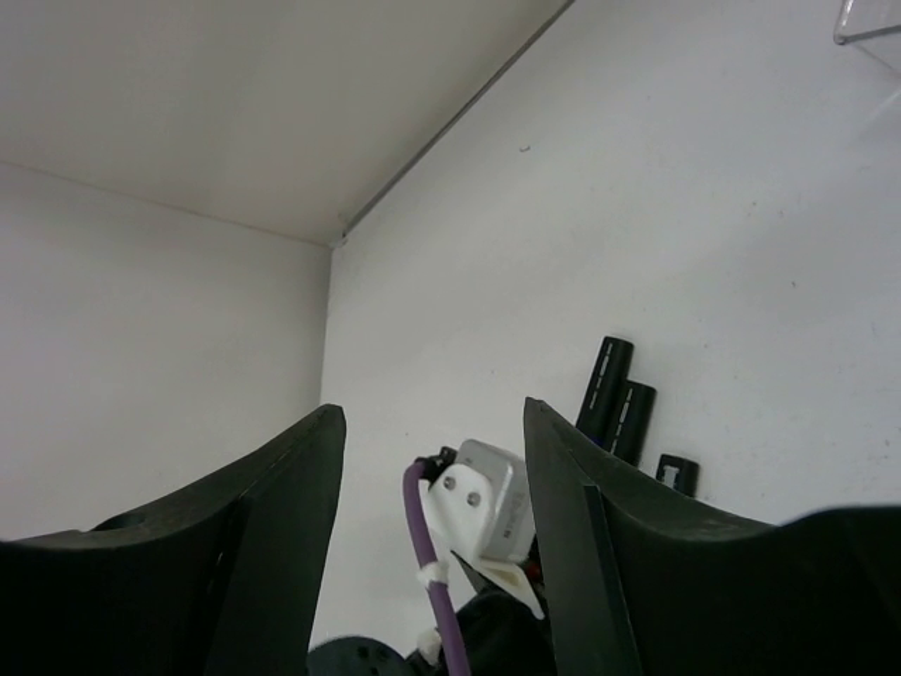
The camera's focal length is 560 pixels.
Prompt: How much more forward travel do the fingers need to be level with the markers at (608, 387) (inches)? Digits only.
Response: 5.6

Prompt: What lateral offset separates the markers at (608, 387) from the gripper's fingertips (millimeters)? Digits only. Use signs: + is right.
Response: 114

